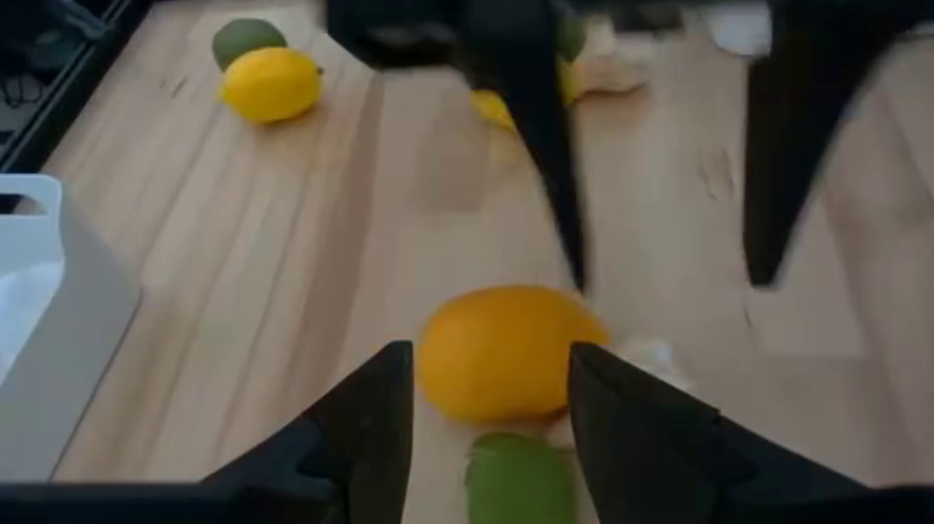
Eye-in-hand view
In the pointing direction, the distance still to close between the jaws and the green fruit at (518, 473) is 78 mm.
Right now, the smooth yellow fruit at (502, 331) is 122 mm from the gripper tips.
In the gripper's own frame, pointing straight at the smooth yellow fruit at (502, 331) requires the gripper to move down.
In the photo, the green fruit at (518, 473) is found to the right of the gripper.
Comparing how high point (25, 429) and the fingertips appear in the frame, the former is lower.
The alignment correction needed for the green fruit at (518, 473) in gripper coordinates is 17 mm right and 87 mm down.
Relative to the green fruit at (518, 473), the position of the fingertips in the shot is higher.
